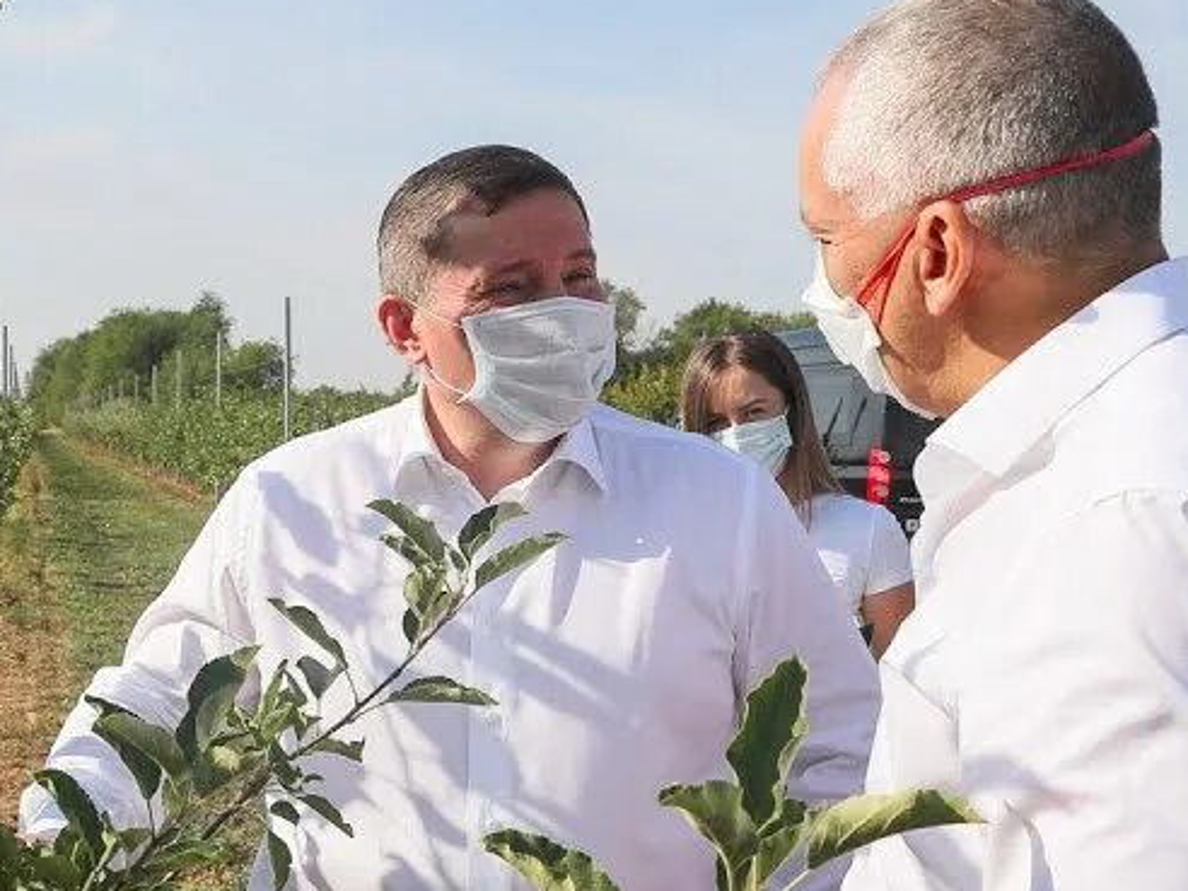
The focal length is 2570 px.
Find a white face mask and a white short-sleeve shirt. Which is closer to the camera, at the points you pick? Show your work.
White face mask: pixel (537, 365), depth ≈ 238.0 cm
White short-sleeve shirt: pixel (1157, 752), depth ≈ 134.1 cm
Comparison: 134.1 < 238.0
Closer to the camera: white short-sleeve shirt
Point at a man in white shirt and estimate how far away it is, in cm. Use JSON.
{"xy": [551, 730], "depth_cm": 226.0}
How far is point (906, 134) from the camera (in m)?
1.540
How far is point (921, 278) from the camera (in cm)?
156.6
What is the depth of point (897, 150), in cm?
154.5
